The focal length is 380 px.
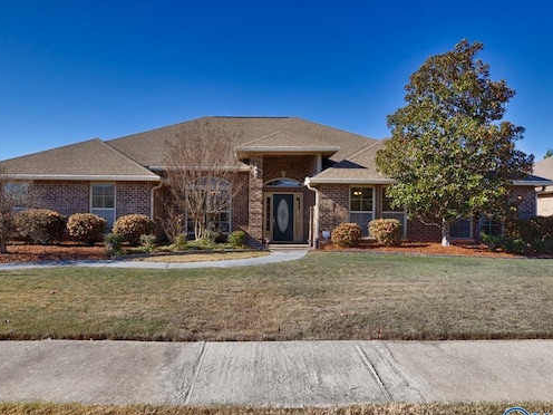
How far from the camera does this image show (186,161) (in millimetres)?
14792

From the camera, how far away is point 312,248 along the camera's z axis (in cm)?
1511

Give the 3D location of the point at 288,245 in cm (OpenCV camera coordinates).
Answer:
(46, 159, 1582)

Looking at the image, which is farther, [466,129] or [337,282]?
[466,129]

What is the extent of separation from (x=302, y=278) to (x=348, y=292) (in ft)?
5.27

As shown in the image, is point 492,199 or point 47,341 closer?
point 47,341

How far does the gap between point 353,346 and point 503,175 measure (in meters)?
11.6

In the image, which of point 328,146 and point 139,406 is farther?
point 328,146

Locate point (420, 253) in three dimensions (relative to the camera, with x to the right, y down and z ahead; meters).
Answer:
(4.93, 1.59, 13.35)

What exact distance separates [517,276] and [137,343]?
27.5 feet

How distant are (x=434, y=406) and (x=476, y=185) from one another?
11.3 meters

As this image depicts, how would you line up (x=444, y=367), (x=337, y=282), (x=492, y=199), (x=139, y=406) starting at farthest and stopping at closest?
(x=492, y=199)
(x=337, y=282)
(x=444, y=367)
(x=139, y=406)

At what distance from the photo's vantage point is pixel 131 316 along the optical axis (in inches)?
211

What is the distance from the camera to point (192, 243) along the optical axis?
1406 cm

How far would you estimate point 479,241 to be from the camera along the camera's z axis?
15.8 m

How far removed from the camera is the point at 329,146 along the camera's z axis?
15.2m

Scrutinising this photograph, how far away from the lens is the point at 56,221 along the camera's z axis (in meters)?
13.5

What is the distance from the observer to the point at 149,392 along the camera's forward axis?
3.30 meters

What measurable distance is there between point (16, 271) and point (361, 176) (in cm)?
1182

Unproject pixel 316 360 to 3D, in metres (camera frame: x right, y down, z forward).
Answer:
(0.42, 1.64, 4.10)

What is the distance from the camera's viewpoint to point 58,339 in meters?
4.53

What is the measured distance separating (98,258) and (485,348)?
1045 centimetres

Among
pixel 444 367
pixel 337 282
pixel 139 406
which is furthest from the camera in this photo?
pixel 337 282
